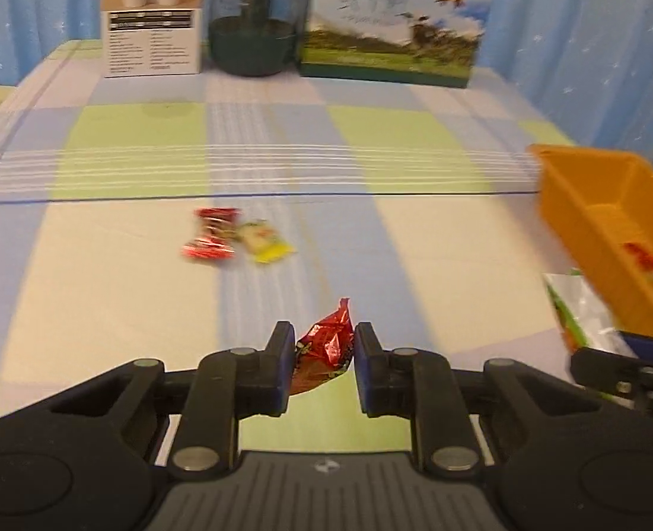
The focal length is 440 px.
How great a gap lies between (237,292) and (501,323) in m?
0.197

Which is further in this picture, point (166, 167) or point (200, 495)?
point (166, 167)

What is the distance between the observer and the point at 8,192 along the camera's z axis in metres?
0.321

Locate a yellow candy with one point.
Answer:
[265, 242]

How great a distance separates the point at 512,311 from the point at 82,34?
0.999 m

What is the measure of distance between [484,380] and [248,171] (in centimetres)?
34.1

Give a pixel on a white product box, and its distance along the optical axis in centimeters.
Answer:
(154, 5), 44.7 centimeters

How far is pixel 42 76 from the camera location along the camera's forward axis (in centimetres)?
47.7

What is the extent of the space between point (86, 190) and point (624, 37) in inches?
39.26

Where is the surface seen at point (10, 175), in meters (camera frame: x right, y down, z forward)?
(-0.301, -0.078, 0.337)

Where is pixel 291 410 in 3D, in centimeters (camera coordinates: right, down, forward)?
(-2.0, 8.5, 25.0)

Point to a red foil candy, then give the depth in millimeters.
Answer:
(326,350), 146 millimeters

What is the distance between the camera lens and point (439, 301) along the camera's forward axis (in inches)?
12.86

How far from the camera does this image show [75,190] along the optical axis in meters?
0.341

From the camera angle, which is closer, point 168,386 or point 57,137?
point 168,386

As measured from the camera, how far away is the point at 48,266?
0.282 meters

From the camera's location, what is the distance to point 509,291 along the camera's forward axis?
0.345 meters

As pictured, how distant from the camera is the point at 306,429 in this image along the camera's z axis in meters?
0.243

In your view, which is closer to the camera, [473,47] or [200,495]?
[200,495]

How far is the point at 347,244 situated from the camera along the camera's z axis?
35.4 cm

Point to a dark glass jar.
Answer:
[255,17]

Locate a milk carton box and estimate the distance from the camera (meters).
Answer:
(394, 11), 0.526 meters
